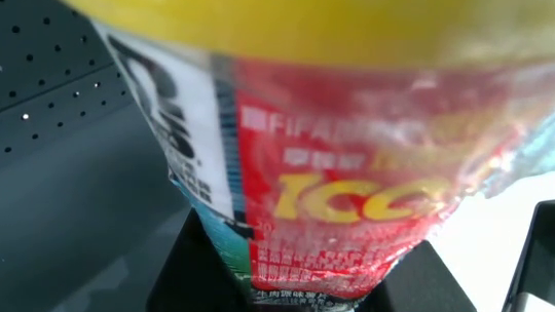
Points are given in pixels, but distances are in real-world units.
The Euclidean distance from point 77,267 to point 104,91 measures 0.181 meters.
Point 30,252 and point 63,235 are 0.025 meters apart.
The photo places point 30,252 at a depth of 0.251 meters.
The photo places point 23,237 at a depth of 0.257 meters.
Point 77,267 is at a depth of 0.253 meters.
Point 63,235 sits 0.266 meters from the camera.
In this image, the depth of point 81,54 is roughly 0.309 meters.
